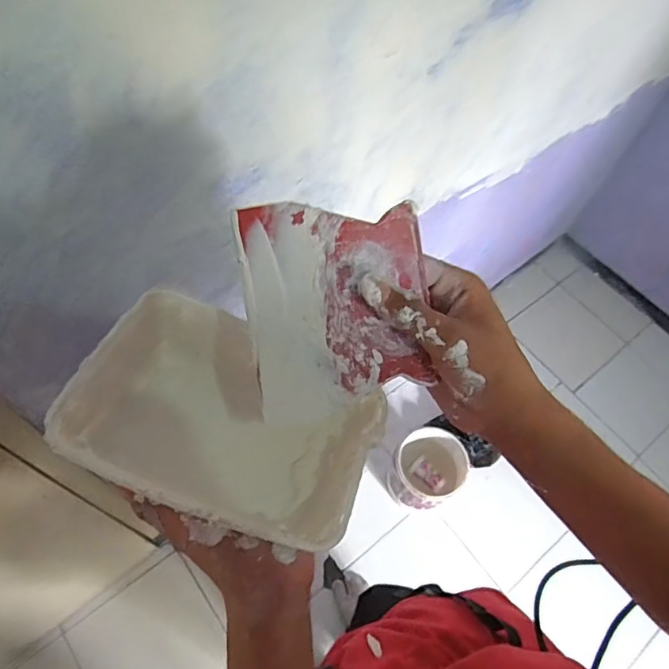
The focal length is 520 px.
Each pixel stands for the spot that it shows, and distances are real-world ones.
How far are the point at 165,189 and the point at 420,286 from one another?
0.945 ft

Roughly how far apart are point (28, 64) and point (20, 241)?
144mm

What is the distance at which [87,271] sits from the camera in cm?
49.2

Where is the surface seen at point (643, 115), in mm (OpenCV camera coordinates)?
(913, -646, 1525)

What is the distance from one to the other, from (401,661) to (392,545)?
105.0cm

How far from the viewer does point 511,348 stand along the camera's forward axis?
29.4 centimetres

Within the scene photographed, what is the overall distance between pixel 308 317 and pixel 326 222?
0.055 metres

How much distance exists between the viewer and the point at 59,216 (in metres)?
0.422

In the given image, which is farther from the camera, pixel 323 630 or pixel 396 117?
pixel 323 630

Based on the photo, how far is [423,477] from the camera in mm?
1385

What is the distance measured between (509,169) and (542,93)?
0.169 m

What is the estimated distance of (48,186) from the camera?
39.4 cm

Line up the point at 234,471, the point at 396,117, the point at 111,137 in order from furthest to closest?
the point at 396,117, the point at 111,137, the point at 234,471

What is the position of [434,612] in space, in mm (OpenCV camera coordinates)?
(99, 277, 518)

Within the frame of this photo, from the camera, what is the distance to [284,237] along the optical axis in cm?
28.9

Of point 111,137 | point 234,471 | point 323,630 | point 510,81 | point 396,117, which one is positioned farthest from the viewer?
point 323,630

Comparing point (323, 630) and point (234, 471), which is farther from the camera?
point (323, 630)

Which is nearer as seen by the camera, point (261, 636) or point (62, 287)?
point (261, 636)

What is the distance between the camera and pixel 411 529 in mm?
1439

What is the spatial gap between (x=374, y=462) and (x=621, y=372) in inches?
36.32

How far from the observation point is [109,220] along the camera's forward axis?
0.459m

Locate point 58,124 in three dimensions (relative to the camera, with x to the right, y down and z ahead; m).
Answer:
(-0.192, -0.147, 0.362)

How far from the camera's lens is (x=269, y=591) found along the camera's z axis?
30.7 centimetres
